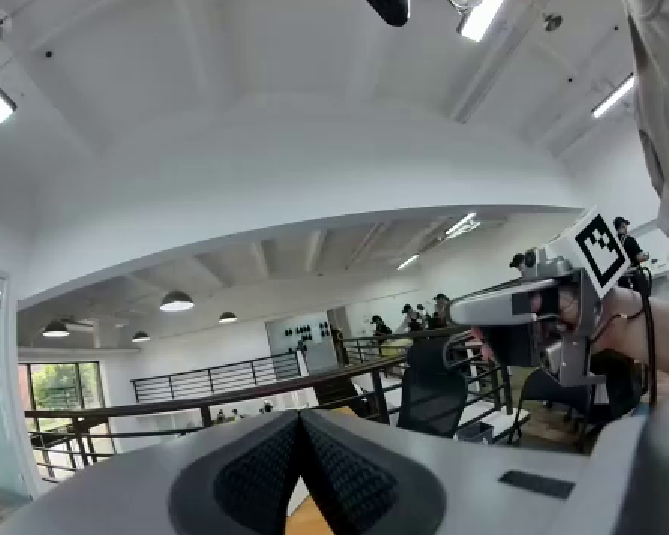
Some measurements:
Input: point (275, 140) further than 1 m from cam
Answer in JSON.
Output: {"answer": true}
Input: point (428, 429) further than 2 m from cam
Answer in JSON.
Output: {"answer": false}
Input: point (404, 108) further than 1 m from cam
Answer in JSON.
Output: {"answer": true}
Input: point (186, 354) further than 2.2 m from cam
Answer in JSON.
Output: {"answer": true}
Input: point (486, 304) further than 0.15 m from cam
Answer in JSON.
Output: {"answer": true}
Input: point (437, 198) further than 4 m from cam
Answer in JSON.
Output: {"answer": false}
